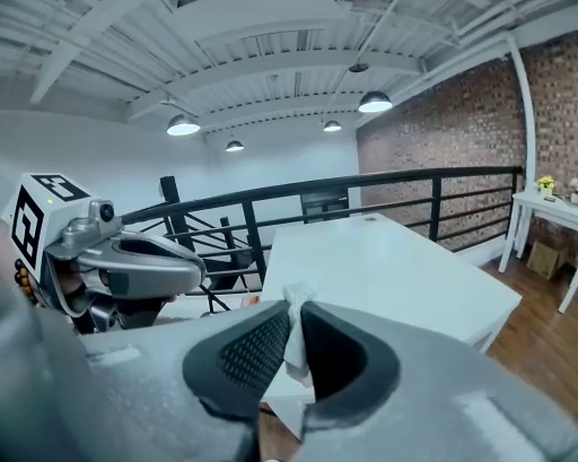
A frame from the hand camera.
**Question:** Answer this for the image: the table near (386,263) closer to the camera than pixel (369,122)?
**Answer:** Yes.

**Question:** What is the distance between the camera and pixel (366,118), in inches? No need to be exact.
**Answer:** 167in.

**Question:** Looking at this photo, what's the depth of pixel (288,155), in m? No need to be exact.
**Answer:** 5.39m.

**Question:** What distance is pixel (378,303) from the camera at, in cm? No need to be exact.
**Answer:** 35cm.

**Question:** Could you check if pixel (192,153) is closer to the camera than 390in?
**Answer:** Yes.

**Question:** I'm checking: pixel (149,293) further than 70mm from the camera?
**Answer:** Yes.

